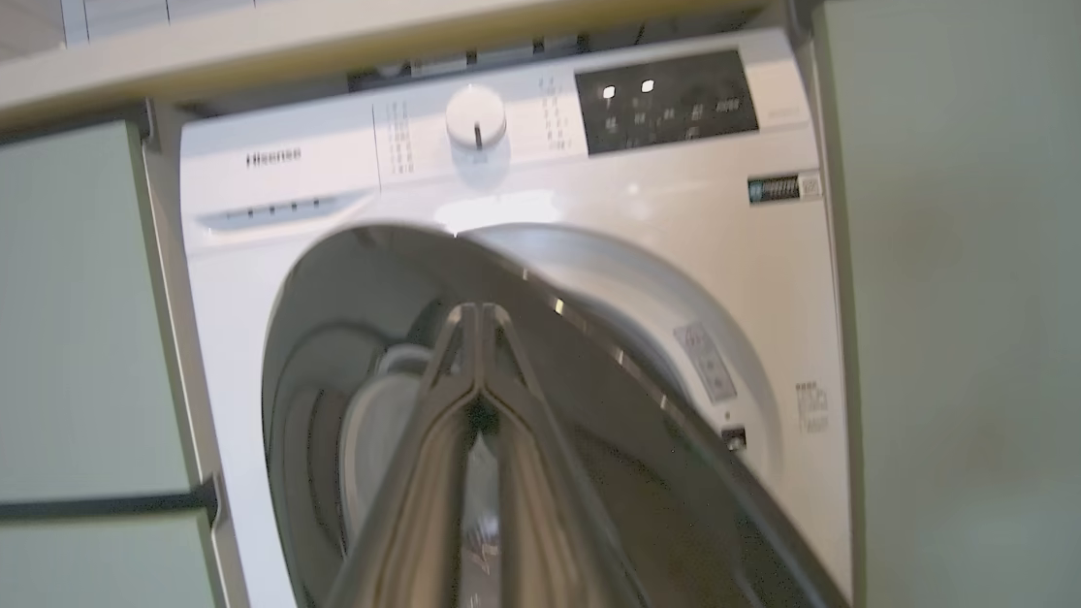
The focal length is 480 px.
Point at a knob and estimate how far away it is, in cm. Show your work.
Pixel: (475, 116)
Opposite edges: (476, 84), (476, 150)
Size in pixels = 150 − 84 = 66 px
True size ≈ 5.6 cm
Depth = focal length × true size / size in pixels = 480 × 5.6 / 66 = 40.7 cm
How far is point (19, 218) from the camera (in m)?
0.44
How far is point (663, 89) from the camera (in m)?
0.41
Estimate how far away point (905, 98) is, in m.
0.39
